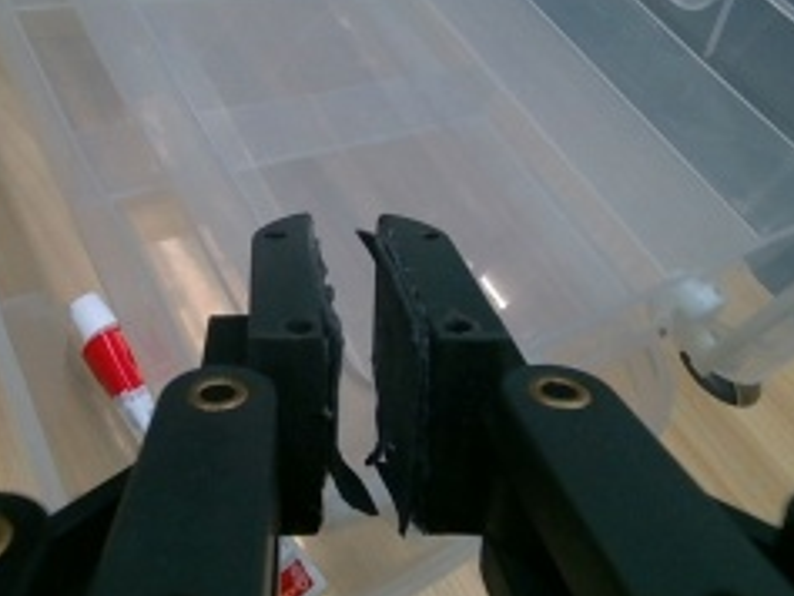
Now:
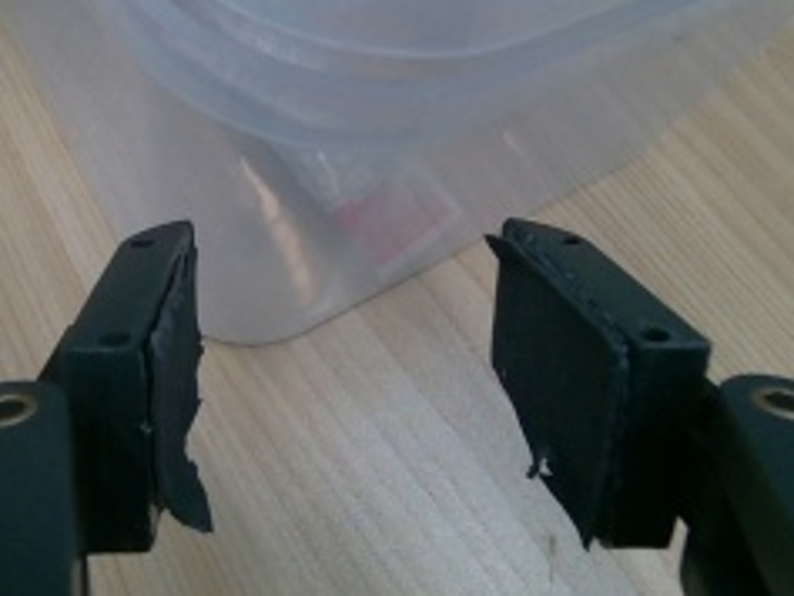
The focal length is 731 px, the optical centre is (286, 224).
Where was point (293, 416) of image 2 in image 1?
out of view
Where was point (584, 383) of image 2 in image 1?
on the gripper
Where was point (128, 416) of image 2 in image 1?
on the gripper
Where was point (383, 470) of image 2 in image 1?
out of view
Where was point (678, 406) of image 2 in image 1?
on the gripper
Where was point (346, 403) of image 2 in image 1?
out of view
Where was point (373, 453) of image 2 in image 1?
out of view
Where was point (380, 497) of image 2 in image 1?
out of view
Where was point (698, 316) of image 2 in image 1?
out of view
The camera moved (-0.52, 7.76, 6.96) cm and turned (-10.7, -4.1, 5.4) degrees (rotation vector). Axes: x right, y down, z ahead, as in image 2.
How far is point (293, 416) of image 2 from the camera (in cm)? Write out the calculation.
In image 1: out of view, so can't triangulate
Depth by eye ≈ 16.7 cm
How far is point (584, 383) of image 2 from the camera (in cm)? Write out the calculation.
In image 1: it moves with the camera, so can't triangulate
Depth by eye ≈ 7.8 cm
